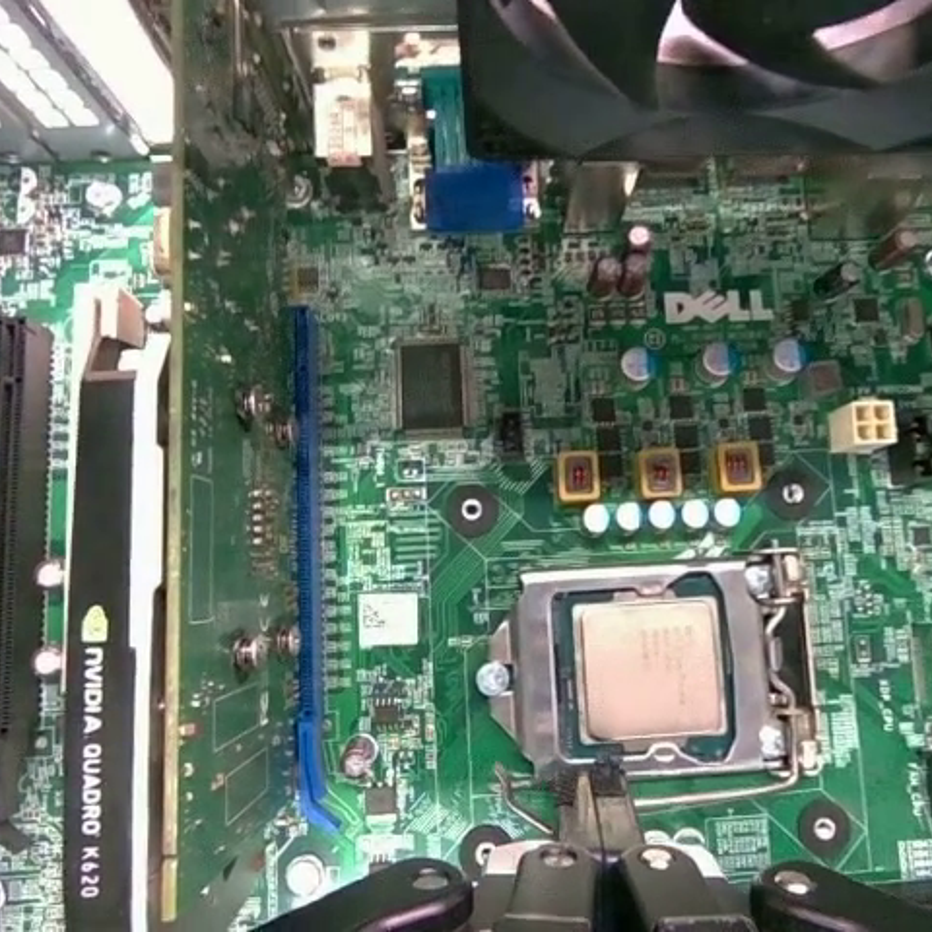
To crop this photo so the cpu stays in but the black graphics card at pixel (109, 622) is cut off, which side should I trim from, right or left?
left
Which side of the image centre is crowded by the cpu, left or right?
right
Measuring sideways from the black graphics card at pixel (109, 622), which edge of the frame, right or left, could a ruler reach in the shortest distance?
left
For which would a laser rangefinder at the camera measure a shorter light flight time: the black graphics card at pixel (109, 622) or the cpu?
the black graphics card
